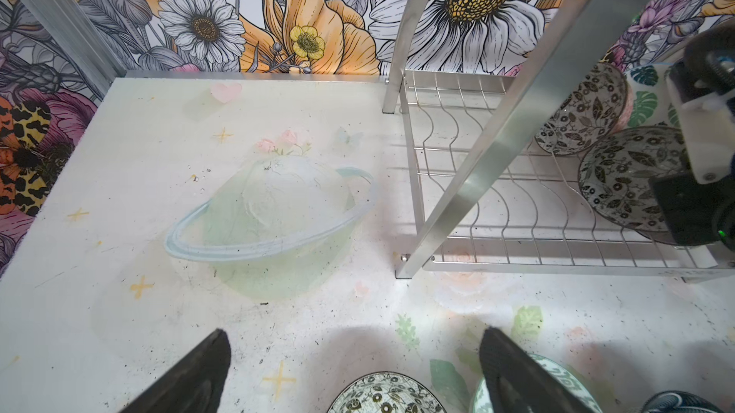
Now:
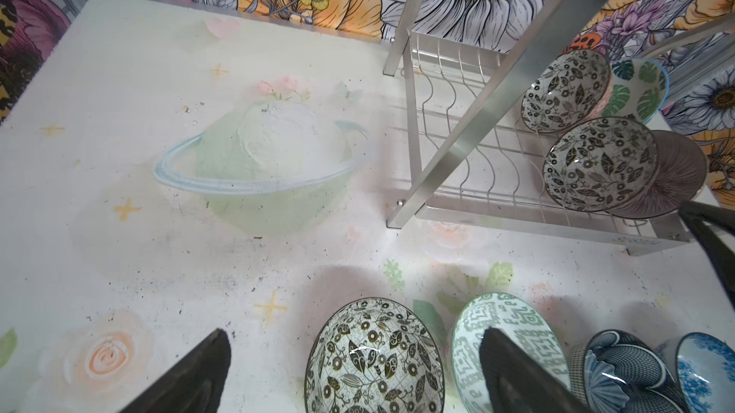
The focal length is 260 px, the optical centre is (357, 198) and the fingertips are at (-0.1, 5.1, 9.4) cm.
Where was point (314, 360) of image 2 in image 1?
out of view
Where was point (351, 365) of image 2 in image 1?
out of view
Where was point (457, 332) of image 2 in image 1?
[480, 398]
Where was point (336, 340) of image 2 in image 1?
out of view
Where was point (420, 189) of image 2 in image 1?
[429, 235]
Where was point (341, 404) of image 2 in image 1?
out of view
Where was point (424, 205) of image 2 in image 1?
[435, 251]
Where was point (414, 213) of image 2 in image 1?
[425, 261]
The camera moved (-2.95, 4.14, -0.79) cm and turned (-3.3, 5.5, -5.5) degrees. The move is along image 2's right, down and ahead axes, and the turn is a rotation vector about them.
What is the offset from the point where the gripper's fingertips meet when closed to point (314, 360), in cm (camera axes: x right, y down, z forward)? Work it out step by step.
Match in image 1: out of view, so can't triangulate
Estimated depth ≈ 21.5 cm
Right of the camera ≈ -3.5 cm
Down from the camera ≈ 12.6 cm
From the fingertips = (right, down, depth) - fingertips = (-3.5, 12.6, 21.5) - (-0.1, 5.1, 9.4) = (-3.4, 7.5, 12.1) cm
Would the fingertips close on that exact spot? no
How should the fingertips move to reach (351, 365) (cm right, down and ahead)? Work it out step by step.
Match in image 1: out of view, so can't triangulate
Estimated depth ≈ 25.4 cm
Right of the camera ≈ -0.6 cm
Down from the camera ≈ 15.3 cm
From the fingertips = (right, down, depth) - fingertips = (-0.6, 15.3, 25.4) - (-0.1, 5.1, 9.4) = (-0.5, 10.2, 16.0) cm
Would the fingertips close on that exact spot? no
